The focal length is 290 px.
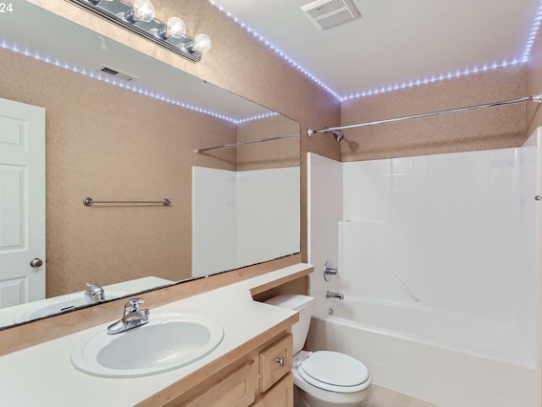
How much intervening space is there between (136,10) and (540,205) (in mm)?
2398

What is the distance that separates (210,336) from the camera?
1010 millimetres

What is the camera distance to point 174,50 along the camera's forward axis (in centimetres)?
138

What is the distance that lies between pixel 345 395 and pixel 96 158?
5.33 ft

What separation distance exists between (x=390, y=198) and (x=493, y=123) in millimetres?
1007

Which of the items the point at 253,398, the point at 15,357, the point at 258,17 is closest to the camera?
the point at 15,357

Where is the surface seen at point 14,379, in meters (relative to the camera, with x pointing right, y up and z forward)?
(-0.66, -0.45, 0.74)

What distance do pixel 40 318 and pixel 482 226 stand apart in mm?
2915

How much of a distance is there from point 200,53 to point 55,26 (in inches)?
23.9

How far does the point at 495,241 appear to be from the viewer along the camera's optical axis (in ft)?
7.66

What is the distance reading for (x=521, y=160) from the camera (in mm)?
2200

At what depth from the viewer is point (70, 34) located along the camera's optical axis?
108 centimetres

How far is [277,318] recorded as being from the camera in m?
1.17

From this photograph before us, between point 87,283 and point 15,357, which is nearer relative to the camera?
point 15,357

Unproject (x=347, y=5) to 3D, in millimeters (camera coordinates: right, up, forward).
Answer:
(418, 1086, 1567)

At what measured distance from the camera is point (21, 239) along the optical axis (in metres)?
0.96

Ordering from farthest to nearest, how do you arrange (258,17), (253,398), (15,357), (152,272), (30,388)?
(258,17), (152,272), (253,398), (15,357), (30,388)

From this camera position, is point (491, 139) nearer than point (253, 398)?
No

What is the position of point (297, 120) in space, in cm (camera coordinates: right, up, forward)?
(22, 67, 232)

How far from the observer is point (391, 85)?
8.81ft

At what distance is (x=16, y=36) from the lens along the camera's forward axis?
94cm

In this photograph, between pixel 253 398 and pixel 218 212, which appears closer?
pixel 253 398

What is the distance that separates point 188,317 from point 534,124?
8.02ft
